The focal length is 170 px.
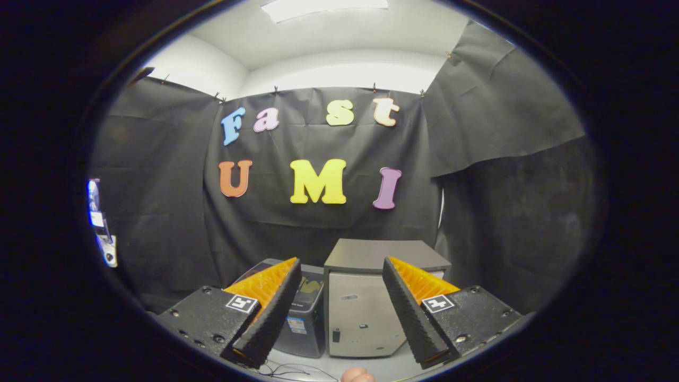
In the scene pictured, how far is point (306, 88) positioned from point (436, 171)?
46.43 inches

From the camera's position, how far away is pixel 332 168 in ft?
3.46

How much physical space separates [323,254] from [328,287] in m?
0.69

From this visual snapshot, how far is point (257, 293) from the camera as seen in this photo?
8.1cm

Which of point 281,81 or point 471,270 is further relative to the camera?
point 281,81

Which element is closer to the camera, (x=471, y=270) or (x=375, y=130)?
(x=471, y=270)

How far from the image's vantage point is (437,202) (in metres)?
0.98

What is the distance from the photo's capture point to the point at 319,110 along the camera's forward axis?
41.89 inches

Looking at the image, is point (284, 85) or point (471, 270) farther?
point (284, 85)

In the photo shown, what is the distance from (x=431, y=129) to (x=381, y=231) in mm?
867

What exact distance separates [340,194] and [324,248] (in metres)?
0.42

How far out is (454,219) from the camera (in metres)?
0.83

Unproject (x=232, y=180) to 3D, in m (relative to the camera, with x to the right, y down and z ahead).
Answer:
(-0.846, -0.114, 1.090)

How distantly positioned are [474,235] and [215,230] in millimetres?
1750

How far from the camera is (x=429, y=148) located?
3.363 ft

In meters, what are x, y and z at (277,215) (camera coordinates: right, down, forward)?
(-0.451, 0.173, 1.079)

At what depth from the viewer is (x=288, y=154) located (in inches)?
41.69

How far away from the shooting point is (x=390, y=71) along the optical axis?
1.07 metres

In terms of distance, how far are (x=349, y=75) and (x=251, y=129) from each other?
940 mm

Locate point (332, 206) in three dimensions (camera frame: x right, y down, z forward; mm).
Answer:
(-75, 92, 1062)

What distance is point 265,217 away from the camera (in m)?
1.08
